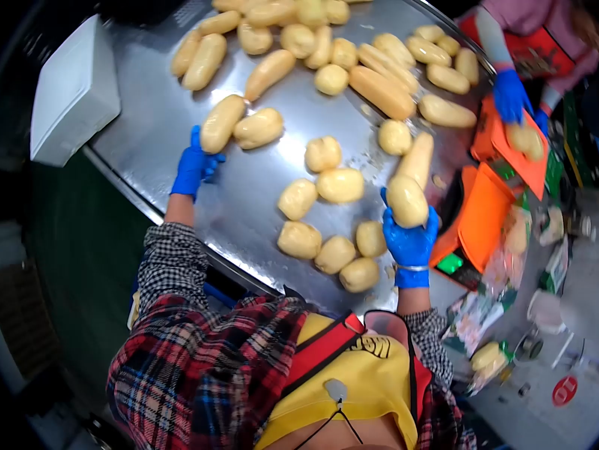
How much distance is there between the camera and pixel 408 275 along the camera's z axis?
0.39 m

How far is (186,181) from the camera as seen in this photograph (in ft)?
1.31

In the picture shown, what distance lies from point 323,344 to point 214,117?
0.46 m

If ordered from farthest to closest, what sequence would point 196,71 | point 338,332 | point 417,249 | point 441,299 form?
point 441,299, point 196,71, point 417,249, point 338,332

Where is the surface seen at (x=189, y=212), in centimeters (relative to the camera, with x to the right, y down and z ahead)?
(-20.9, -2.4, 40.4)

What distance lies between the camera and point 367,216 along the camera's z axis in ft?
1.67

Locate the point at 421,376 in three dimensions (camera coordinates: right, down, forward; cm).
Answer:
(13.3, 17.2, 19.1)

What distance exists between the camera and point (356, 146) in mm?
509

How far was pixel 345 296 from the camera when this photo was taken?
0.54m

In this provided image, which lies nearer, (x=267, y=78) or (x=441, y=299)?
(x=267, y=78)

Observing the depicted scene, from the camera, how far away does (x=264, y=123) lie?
450mm

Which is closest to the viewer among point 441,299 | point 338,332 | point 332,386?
point 332,386

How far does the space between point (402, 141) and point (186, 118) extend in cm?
53.1

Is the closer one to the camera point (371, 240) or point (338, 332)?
point (338, 332)

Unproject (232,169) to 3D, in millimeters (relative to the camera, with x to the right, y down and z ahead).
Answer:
(-155, -125, 504)

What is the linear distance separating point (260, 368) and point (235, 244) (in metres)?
0.37

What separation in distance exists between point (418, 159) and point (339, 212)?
0.737ft

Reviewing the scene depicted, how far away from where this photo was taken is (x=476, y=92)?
1.594 ft

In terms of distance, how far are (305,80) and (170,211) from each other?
0.43 metres

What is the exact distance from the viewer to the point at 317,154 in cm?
45.7

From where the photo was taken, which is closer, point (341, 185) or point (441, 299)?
point (341, 185)

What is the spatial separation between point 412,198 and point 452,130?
0.35 metres

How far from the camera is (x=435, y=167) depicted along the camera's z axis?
524mm
